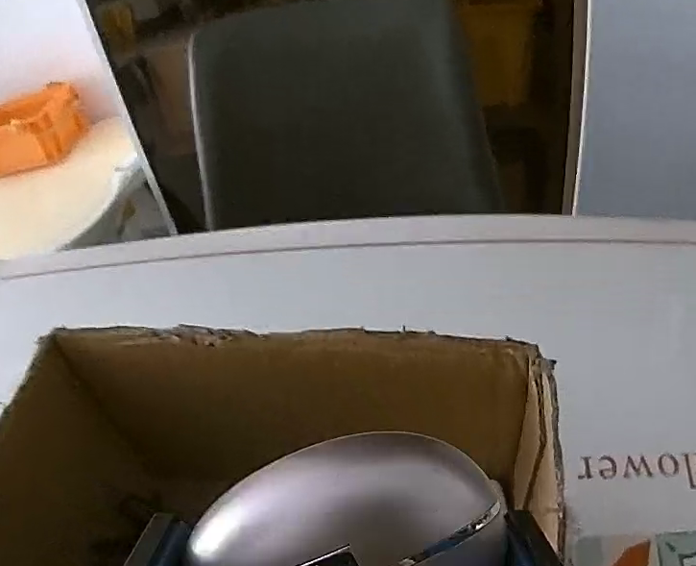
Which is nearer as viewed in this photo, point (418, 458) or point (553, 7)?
point (418, 458)

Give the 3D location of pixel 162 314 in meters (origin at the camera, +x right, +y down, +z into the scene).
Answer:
(-0.160, 0.025, 0.494)

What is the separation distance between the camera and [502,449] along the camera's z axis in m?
0.266

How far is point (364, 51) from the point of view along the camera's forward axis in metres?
0.751

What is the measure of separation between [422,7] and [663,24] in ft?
1.241

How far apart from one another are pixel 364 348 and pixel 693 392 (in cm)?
27.3

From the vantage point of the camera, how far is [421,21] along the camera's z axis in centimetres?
72.9

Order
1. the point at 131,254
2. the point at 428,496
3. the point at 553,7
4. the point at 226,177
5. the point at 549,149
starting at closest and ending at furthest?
the point at 428,496 < the point at 131,254 < the point at 226,177 < the point at 553,7 < the point at 549,149

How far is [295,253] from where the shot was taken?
0.527 m

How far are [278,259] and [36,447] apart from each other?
30.3cm

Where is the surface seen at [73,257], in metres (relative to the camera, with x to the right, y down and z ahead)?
(-0.292, -0.035, 0.588)

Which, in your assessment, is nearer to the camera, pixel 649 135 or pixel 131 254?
pixel 131 254

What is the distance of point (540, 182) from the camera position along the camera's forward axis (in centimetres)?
120.0

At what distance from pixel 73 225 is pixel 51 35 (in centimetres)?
61.7

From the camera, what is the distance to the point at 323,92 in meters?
0.775

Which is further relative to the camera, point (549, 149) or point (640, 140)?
point (549, 149)

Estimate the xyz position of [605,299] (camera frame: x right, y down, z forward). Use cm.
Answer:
(20.1, 0.8, 43.4)

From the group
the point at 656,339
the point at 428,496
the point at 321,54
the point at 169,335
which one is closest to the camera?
the point at 428,496

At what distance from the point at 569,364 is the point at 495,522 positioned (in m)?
0.321

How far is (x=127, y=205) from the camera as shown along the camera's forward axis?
1.241 metres

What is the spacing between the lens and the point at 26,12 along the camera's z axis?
4.175 feet

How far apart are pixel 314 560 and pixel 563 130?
1160 millimetres

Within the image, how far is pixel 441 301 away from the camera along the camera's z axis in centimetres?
45.7
